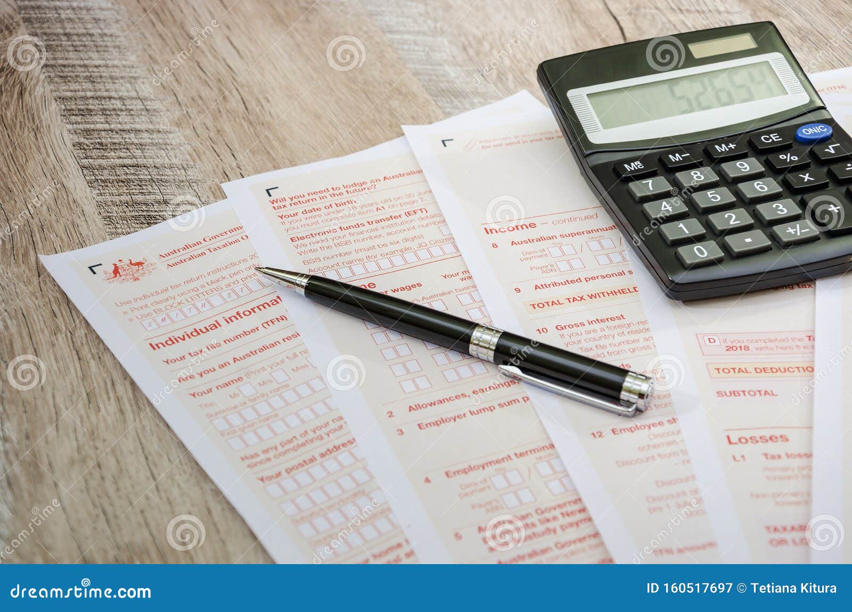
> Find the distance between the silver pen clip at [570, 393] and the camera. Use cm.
Approximately 37 cm.
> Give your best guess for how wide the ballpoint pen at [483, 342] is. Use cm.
About 1 cm.
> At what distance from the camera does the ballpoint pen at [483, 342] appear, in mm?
Depth: 377 mm.
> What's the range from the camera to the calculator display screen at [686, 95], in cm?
It's about 43 cm away.
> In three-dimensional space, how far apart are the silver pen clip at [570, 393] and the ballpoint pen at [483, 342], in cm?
Just about 3 cm.
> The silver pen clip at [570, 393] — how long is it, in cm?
5 cm, roughly.
